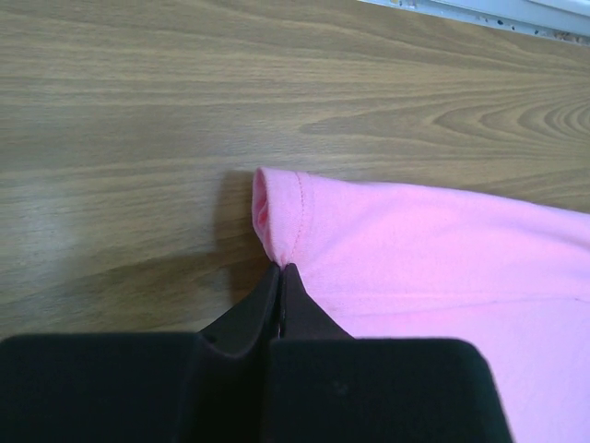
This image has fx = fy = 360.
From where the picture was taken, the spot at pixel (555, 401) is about 0.257 metres away.
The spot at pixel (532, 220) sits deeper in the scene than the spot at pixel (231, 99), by 0.082 metres.
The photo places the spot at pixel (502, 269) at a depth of 0.242 metres.
